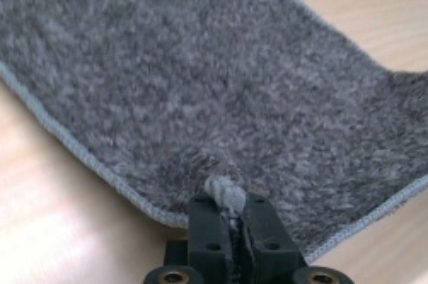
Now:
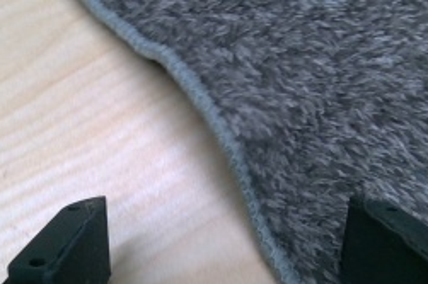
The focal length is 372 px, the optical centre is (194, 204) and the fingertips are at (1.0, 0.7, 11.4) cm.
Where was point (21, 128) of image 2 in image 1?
out of view
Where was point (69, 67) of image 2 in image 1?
[2, 160]
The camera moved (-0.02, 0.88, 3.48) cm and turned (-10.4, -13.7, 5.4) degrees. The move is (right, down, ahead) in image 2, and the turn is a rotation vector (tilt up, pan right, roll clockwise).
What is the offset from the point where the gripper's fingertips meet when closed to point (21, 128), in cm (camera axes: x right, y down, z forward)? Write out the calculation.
Match in image 1: out of view, so can't triangulate
Depth by eye ≈ 12.9 cm
Right of the camera = (x - centre x) * depth / focal length = (21 - 194) * 12.9 / 372 = -6.0 cm
Down from the camera = (y - centre y) * depth / focal length = (128 - 204) * 12.9 / 372 = -2.6 cm
From the fingertips = (right, down, depth) - fingertips = (-6.0, -2.6, 12.9) - (1.0, 0.7, 11.4) = (-7.0, -3.3, 1.5) cm
Between the fingers? no
